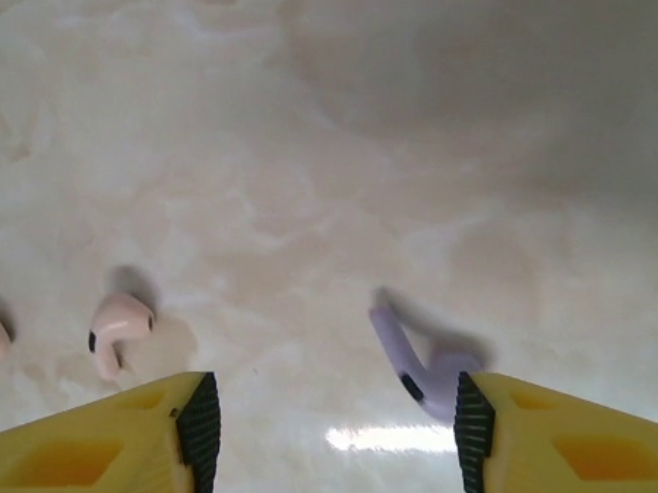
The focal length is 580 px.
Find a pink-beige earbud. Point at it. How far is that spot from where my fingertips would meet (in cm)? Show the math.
Where the fingertips would meet: pixel (339, 400), depth ≈ 9.3 cm
Pink-beige earbud: pixel (122, 316), depth ≈ 16.3 cm
Forward = object depth - fingertip depth = 16.3 - 9.3 = 7.0 cm
Right of the fingertips ≈ -6.1 cm
Down from the fingertips ≈ 0.3 cm
Total distance = sqrt(forward^2 + right^2 + down^2) = sqrt(7.0^2 + (-6.1)^2 + 0.3^2) = 9.3 cm
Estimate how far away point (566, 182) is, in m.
0.123
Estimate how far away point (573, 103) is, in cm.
12.0
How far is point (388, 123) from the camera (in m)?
0.135
